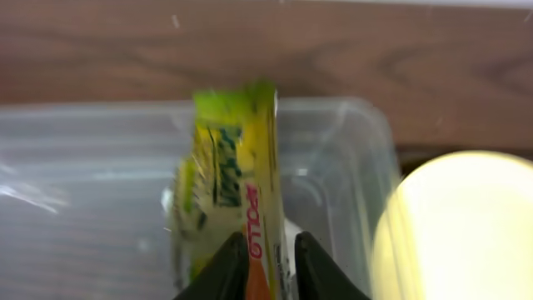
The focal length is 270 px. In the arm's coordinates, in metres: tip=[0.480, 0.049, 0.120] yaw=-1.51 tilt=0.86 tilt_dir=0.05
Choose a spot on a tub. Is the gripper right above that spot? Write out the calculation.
Tub: pixel (84, 187)
Where the gripper would land: (265, 257)
Gap right in the image ≈ -0.157 m
Gap up in the image ≈ 0.055 m
Image right, in the arm's axes = (cos(yaw), sin(yaw)) = (cos(-1.51), sin(-1.51)) = (0.061, -0.998)
Image up, in the arm's axes = (-sin(yaw), cos(yaw)) = (0.998, 0.061)
Move = gap right · image right + gap up · image up = -0.157 · (0.061, -0.998) + 0.055 · (0.998, 0.061) = (0.045, 0.160) m
New position = tip + move = (0.480, 0.049) + (0.045, 0.160) = (0.525, 0.209) m
Length of the move = √(0.045² + 0.160²) = 0.166 m
Lined up (within 0.02 m)? 0.166 ≥ 0.02, so no
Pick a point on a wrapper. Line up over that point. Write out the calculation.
Wrapper: pixel (235, 162)
Where the gripper would land: (265, 257)
Gap right in the image ≈ -0.013 m
Gap up in the image ≈ 0.032 m
Image right, in the arm's axes = (cos(yaw), sin(yaw)) = (cos(-1.51), sin(-1.51)) = (0.061, -0.998)
Image up, in the arm's axes = (-sin(yaw), cos(yaw)) = (0.998, 0.061)
Move = gap right · image right + gap up · image up = -0.013 · (0.061, -0.998) + 0.032 · (0.998, 0.061) = (0.031, 0.015) m
New position = tip + move = (0.480, 0.049) + (0.031, 0.015) = (0.511, 0.064) m
Length of the move = √(0.031² + 0.015²) = 0.034 m
Lined up before moving (within 0.02 m)? 0.034 ≥ 0.02, so no
